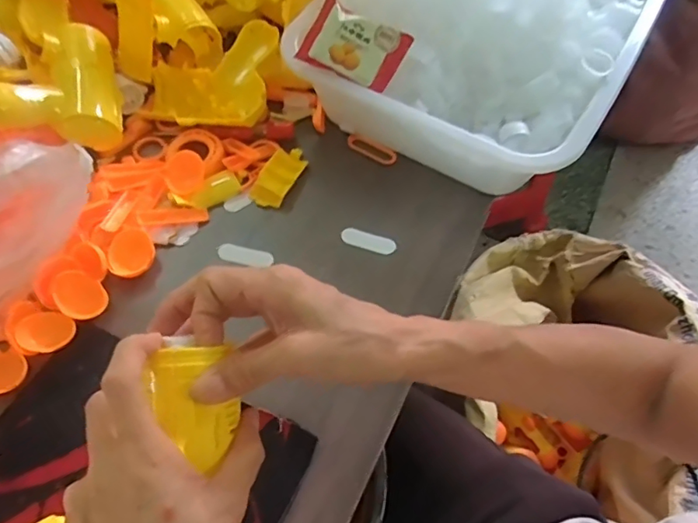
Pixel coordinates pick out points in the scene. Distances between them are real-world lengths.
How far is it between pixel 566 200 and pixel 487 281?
2.432 ft

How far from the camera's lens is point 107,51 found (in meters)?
0.554

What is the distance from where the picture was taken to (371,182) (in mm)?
544

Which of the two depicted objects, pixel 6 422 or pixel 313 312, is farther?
pixel 6 422

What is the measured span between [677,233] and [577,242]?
0.631 metres

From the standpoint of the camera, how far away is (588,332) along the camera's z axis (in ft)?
1.132

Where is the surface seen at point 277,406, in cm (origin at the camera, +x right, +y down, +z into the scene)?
(-5.4, 11.1, 41.1)

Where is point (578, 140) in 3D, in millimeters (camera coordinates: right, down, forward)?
(194, -102, 463)

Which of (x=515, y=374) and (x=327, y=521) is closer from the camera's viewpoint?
(x=515, y=374)

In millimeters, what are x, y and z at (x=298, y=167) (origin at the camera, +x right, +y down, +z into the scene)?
(-51, -93, 545)

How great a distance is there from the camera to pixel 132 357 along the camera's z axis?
259mm

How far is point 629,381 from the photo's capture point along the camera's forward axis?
1.088ft

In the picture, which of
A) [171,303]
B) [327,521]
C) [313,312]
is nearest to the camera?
[313,312]

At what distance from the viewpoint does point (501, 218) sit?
55.13 inches

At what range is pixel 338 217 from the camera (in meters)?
0.521

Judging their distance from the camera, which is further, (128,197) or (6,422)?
(128,197)

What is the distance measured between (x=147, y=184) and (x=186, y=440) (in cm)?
31.9

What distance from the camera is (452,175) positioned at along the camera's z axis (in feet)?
1.759

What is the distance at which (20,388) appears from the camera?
424mm

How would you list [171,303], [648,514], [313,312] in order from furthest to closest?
[648,514]
[171,303]
[313,312]

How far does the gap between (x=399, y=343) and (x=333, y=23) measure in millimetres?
329

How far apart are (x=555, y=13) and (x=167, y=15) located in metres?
0.373

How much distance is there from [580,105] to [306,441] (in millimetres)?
371
